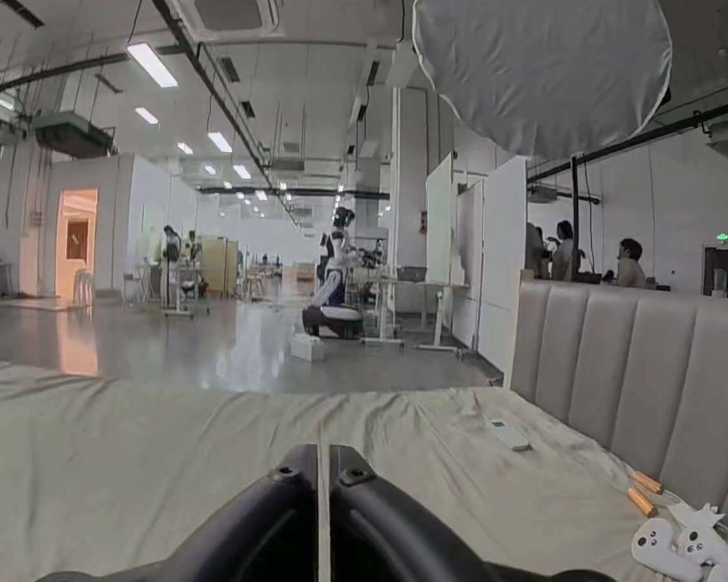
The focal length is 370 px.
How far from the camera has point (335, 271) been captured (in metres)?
4.250

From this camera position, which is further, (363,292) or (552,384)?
(363,292)

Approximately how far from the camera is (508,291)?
286.0 centimetres

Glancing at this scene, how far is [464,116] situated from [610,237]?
7.773 metres

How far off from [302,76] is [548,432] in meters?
7.455

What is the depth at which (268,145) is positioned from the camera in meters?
7.864

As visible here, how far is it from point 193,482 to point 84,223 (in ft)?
25.348

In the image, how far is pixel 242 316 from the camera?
5418mm

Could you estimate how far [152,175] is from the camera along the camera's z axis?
21.504 feet

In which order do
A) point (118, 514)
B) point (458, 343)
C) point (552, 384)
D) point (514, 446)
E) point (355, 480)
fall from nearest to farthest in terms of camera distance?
point (355, 480)
point (118, 514)
point (514, 446)
point (552, 384)
point (458, 343)

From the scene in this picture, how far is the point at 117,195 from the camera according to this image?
19.409 ft

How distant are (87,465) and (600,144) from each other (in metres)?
1.584

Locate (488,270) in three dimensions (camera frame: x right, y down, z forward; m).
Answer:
(1.168, -0.186, 3.326)

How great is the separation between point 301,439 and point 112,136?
7.999 metres

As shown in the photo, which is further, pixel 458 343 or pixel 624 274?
pixel 458 343

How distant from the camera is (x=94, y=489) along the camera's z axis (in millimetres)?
426

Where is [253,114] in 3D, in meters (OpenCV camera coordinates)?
(-2.422, -4.004, 7.445)

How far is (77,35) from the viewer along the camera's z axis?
3716mm

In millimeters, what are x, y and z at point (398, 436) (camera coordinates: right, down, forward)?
(83, 326, 790)

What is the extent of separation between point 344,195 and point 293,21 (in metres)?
3.525

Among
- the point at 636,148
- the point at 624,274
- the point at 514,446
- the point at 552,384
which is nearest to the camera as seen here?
the point at 514,446

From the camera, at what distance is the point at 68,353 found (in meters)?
2.699

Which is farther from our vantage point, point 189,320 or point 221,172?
point 221,172
